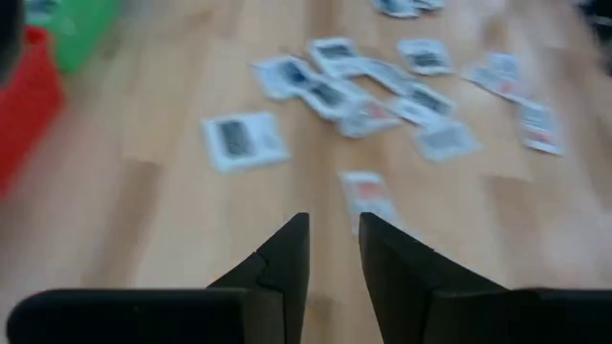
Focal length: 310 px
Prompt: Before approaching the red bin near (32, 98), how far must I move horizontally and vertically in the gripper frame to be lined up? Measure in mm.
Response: 193 mm left and 33 mm up.

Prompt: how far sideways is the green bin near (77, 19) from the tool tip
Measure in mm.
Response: 191 mm left.

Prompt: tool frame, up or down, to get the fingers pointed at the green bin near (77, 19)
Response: Up.

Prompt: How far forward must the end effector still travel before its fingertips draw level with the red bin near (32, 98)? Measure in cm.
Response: 11 cm.

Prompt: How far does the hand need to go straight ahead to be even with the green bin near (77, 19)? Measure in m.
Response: 0.17 m.

